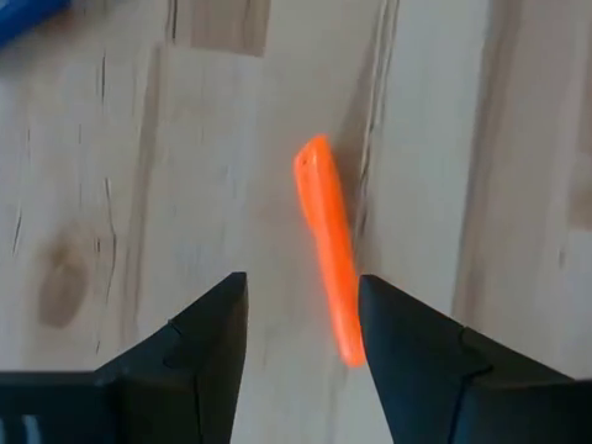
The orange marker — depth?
13.6 cm
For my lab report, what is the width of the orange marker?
1.3 cm
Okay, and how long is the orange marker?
8.1 cm
